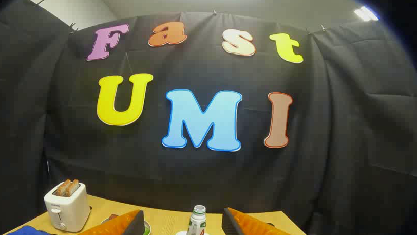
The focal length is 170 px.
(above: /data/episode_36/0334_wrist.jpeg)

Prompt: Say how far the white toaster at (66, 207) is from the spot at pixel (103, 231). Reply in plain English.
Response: I'd say 52.2 centimeters.

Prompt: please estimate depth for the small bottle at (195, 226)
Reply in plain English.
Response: The camera is 40.5 centimeters from the small bottle at (195, 226).

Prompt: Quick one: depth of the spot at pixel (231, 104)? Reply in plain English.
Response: Estimated at 75.8 centimeters.

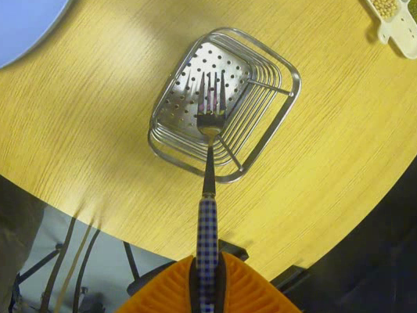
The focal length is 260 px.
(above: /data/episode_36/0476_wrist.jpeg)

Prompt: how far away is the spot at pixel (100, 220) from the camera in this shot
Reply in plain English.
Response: Roughly 28.9 centimeters.

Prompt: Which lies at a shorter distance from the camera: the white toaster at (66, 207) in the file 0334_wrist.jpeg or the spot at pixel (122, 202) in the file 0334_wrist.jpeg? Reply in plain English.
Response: The white toaster at (66, 207) in the file 0334_wrist.jpeg is nearer the lens.

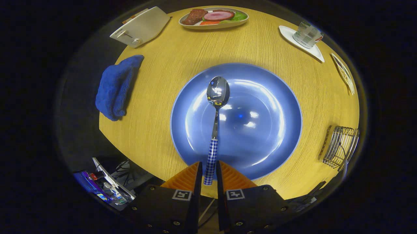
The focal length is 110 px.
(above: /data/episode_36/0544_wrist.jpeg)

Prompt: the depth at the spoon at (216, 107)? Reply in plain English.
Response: Estimated at 16.5 centimeters.

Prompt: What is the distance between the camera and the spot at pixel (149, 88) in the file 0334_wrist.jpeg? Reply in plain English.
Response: 77.0 centimeters.

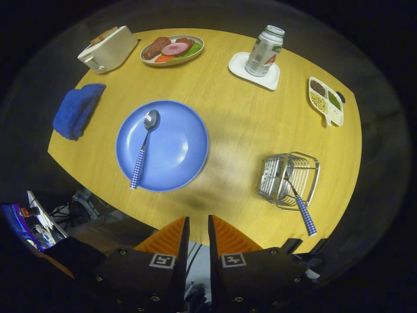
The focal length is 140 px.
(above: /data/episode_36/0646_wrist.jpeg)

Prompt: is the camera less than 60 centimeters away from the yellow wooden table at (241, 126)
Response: yes

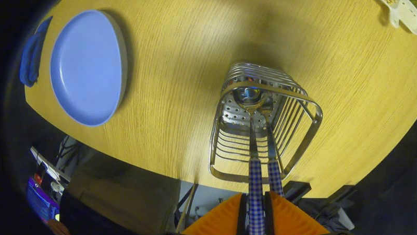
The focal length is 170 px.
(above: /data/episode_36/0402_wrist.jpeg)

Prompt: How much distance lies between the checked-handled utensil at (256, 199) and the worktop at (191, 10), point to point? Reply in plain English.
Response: Close to 22.7 centimeters.

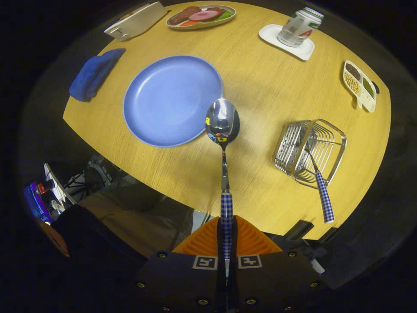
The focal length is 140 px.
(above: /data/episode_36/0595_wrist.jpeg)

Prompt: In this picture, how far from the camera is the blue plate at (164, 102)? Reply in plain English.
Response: Depth: 25.8 centimeters.

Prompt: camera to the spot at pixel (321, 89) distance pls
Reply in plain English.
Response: 20.5 centimeters, roughly.

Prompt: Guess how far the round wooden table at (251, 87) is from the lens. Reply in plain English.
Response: Roughly 23.4 centimeters from the viewpoint.

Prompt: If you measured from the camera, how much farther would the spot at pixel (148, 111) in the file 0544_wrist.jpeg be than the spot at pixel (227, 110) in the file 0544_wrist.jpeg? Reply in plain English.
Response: Estimated 4.2 centimeters.

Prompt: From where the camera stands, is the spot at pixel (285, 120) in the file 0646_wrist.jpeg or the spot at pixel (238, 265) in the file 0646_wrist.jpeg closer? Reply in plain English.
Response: The spot at pixel (238, 265) in the file 0646_wrist.jpeg is closer to the camera.

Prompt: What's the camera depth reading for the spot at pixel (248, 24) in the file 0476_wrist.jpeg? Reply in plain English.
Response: Depth: 22.7 centimeters.

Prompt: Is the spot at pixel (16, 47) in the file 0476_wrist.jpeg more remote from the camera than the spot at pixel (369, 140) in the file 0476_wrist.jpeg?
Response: no

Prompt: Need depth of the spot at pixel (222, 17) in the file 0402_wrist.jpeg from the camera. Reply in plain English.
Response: It's roughly 16.2 centimeters from the lens.

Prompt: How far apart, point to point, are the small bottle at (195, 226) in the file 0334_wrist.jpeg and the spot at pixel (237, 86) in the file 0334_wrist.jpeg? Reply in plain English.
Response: approx 67.9 centimeters

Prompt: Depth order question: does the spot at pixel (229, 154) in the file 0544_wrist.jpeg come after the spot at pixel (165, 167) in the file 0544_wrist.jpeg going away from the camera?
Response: no

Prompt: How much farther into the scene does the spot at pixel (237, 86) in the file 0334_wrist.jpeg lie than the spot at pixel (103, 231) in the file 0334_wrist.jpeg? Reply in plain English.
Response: The spot at pixel (237, 86) in the file 0334_wrist.jpeg is 70.8 centimeters farther back.

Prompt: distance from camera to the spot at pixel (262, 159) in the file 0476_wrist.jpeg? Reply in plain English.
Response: Estimated at 29.3 centimeters.

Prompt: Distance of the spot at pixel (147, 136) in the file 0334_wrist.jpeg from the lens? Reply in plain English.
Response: About 74.2 centimeters.

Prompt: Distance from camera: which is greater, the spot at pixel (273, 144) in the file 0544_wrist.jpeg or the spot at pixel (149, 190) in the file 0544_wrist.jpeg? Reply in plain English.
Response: The spot at pixel (273, 144) in the file 0544_wrist.jpeg, it's more distant.

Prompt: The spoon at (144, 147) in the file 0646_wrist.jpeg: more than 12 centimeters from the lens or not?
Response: yes

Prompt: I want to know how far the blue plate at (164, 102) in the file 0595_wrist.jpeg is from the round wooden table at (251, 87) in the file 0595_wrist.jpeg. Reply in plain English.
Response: The distance is about 17.2 centimeters.

